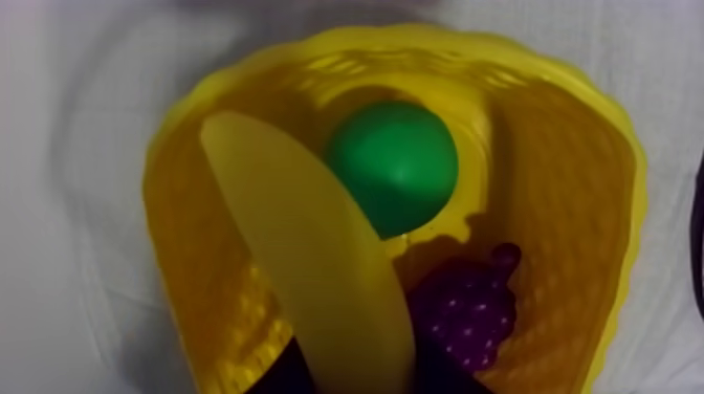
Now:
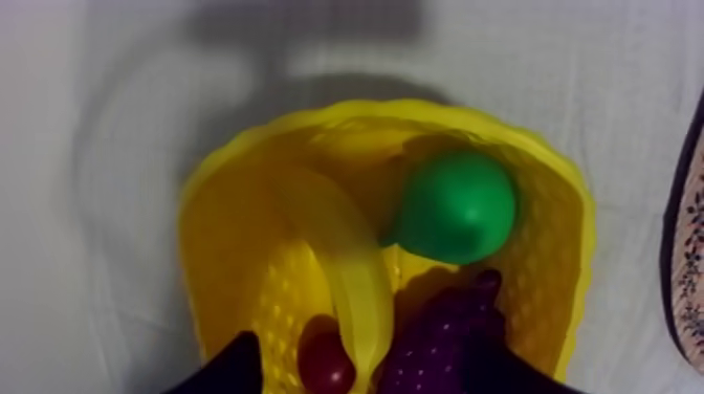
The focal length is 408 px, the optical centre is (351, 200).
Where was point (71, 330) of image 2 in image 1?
[60, 312]
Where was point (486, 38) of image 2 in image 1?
out of view
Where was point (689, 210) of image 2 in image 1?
out of view
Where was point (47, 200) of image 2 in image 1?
[24, 176]
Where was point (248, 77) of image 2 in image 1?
[228, 22]
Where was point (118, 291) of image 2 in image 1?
[104, 268]
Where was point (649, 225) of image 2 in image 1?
[680, 186]
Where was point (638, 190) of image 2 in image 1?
[670, 145]
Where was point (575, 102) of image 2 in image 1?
[602, 44]
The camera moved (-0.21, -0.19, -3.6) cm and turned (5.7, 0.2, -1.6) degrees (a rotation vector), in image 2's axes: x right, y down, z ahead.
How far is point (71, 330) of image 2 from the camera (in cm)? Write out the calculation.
Match in image 1: (60, 312)
Lens distortion: too large to triangulate
Estimated depth ≈ 37.3 cm
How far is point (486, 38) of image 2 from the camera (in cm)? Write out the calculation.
Match in image 1: out of view, so can't triangulate
Estimated depth ≈ 23.4 cm
